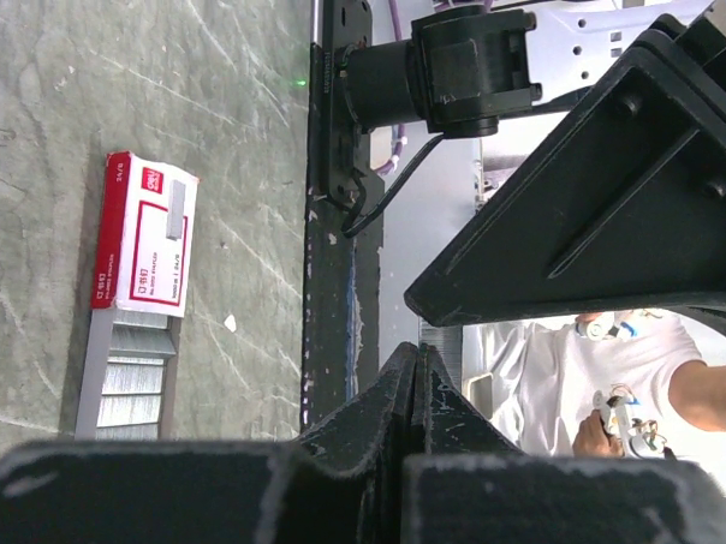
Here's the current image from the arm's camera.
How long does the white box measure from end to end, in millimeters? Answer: 65mm
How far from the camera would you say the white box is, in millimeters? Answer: 219mm
